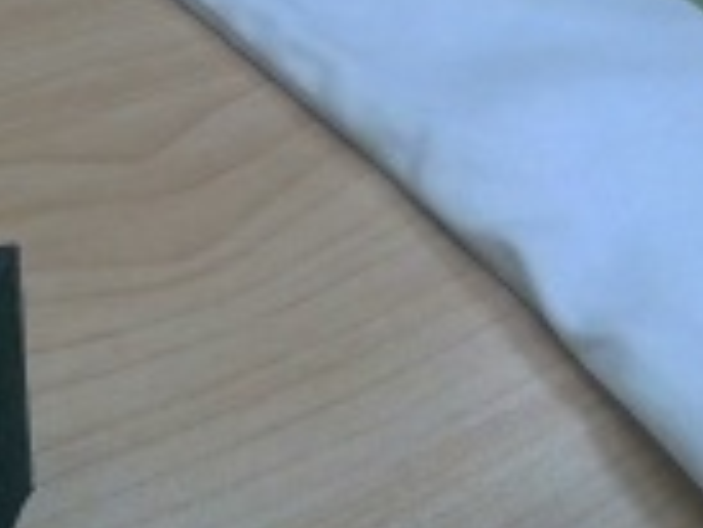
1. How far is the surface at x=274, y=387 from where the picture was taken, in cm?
About 15.4 centimetres.
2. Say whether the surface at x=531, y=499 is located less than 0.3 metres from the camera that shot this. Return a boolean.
True
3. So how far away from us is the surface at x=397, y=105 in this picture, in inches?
About 7.6 inches.
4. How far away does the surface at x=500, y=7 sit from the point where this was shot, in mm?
About 218 millimetres.
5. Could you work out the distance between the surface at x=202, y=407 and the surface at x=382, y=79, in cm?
About 7.5 centimetres.
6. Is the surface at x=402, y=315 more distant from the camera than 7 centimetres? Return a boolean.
True
